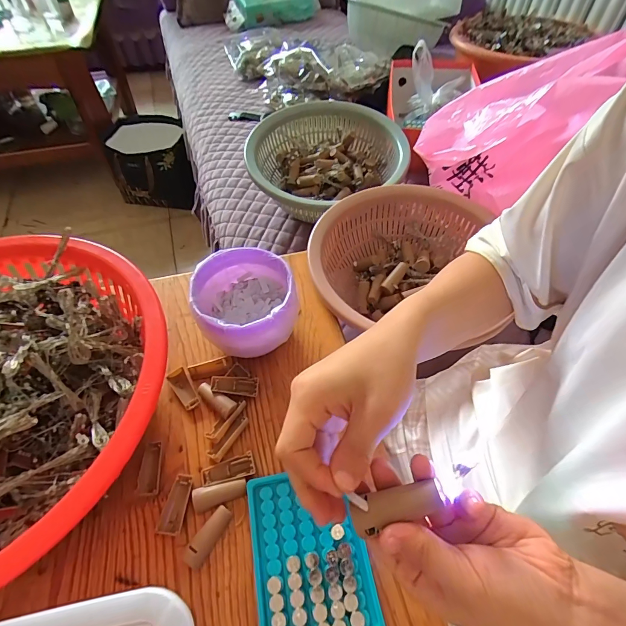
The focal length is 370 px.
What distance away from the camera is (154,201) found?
1.42m

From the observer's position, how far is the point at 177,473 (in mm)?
363

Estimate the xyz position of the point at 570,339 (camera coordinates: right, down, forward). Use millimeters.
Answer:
(200, 20, 288)

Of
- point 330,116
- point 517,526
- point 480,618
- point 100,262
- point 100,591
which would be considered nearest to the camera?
point 480,618

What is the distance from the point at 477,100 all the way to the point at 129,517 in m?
0.75

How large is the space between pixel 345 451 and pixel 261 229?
576 mm

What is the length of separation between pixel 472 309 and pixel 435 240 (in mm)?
317

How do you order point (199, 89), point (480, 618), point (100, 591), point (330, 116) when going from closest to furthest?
1. point (480, 618)
2. point (100, 591)
3. point (330, 116)
4. point (199, 89)

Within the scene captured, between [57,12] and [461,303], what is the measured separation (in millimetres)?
1638

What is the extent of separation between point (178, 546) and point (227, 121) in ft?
3.04

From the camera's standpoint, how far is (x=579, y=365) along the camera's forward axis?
26.8cm

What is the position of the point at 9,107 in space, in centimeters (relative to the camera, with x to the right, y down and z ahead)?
(-125.2, -84.7, 152.8)

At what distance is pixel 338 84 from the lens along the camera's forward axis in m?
0.84

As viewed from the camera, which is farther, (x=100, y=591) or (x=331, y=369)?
(x=100, y=591)

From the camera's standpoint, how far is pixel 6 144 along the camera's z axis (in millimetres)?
1313

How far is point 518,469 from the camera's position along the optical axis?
32.4 cm

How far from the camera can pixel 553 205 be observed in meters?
0.27

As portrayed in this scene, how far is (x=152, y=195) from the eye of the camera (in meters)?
1.37

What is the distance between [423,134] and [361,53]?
1.410 ft

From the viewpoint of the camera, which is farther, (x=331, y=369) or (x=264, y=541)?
(x=264, y=541)

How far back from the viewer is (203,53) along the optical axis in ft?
3.92

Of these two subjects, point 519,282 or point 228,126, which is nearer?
point 519,282

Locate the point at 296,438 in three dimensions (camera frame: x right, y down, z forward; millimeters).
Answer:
(-9, 68, 201)
